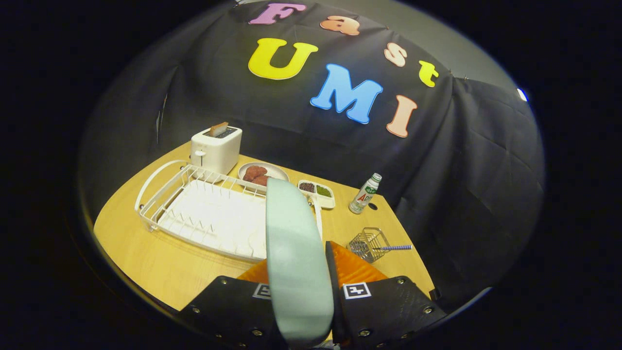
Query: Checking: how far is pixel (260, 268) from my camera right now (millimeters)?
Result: 91 millimeters
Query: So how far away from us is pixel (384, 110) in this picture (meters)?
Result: 0.802 meters
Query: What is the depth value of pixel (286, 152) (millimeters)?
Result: 857 millimeters
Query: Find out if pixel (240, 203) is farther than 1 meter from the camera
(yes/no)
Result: No
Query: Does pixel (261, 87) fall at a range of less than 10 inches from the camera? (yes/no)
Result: No
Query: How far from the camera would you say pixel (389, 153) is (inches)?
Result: 37.9 inches
